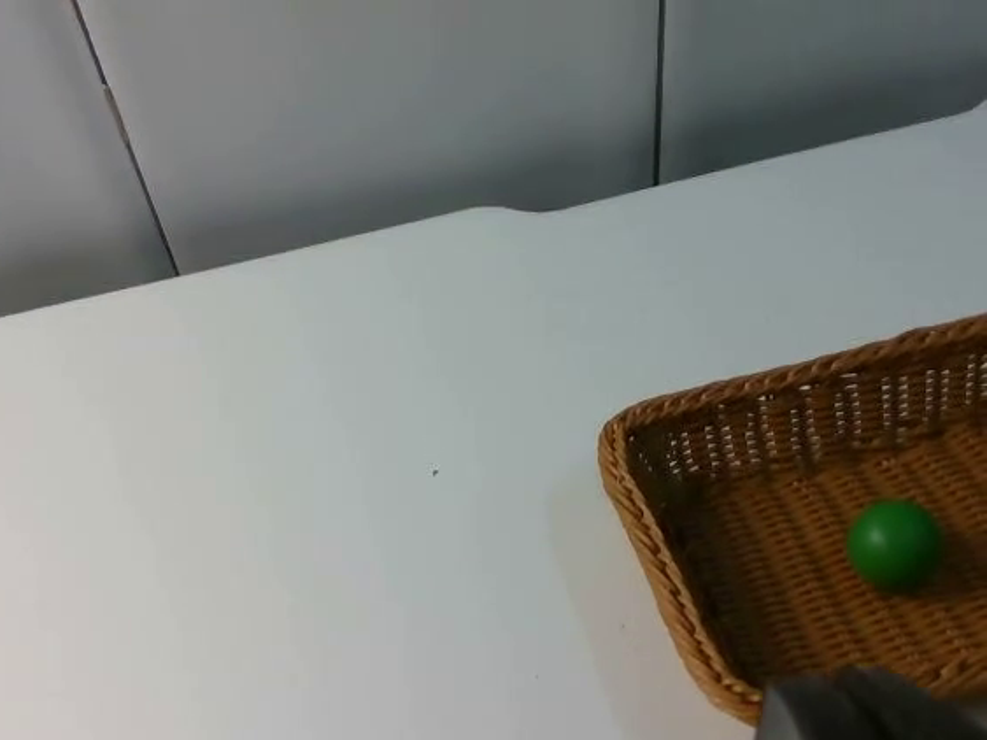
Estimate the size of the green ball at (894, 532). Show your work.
Real size ≈ 4.3 cm
Edge pixels: (894, 500), (894, 588)
Size in pixels = 588 − 500 = 88 px
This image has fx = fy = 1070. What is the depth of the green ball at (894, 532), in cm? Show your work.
Distance from the camera = focal length × real size / size in pixels = 1070 × 4.3 / 88 = 52.3 cm
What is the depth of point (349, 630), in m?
0.578
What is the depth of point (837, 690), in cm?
11.2
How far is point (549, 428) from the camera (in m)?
0.663
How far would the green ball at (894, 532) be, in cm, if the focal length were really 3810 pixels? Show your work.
Distance from the camera = focal length × real size / size in pixels = 3810 × 4.3 / 88 = 186.2 cm
